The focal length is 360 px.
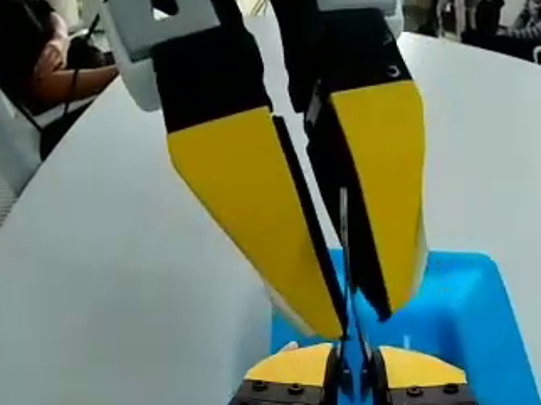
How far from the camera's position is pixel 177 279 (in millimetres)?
225

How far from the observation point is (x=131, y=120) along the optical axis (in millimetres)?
359

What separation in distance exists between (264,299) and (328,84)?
16.8 cm

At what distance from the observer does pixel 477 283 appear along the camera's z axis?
17.4cm

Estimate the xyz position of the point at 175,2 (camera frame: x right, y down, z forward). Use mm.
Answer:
(-25, -45, 72)

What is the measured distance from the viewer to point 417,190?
0.068m

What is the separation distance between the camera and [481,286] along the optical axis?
17.1 centimetres

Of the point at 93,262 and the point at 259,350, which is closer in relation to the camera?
the point at 259,350

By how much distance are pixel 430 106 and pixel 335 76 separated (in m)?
0.384

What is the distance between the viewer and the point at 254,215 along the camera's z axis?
0.217 ft

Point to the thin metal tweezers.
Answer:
(343, 222)

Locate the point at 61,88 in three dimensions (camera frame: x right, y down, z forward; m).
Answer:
(-0.475, -0.233, 0.655)

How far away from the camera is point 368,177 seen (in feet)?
0.224

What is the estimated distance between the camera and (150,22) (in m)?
0.071

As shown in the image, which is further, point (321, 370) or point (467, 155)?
point (467, 155)

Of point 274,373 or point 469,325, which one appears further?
point 469,325

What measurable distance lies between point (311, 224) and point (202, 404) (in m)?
0.153

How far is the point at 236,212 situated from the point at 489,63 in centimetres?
69.2
